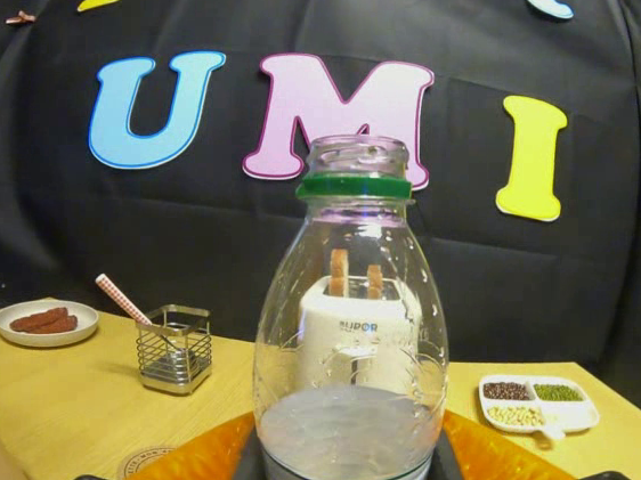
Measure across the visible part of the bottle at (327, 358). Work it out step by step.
Physical size ≈ 5.6 cm
Edges: (254, 353), (447, 368)
Size in pixels = √((447 − 254)² + (368 − 353)²) = 194 px
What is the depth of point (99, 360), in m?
0.445
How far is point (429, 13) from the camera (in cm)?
64.7
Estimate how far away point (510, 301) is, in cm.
69.5
